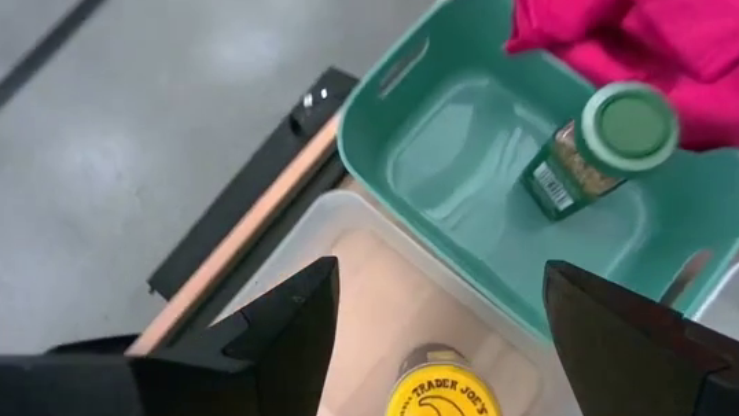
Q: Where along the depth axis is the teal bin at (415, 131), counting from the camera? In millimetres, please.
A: 319
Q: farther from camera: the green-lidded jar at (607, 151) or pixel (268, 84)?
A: pixel (268, 84)
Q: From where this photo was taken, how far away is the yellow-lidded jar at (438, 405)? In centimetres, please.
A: 18.4
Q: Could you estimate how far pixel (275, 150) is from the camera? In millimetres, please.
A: 718
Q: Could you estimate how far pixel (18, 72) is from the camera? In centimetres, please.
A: 136.8
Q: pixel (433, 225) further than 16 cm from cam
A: Yes.
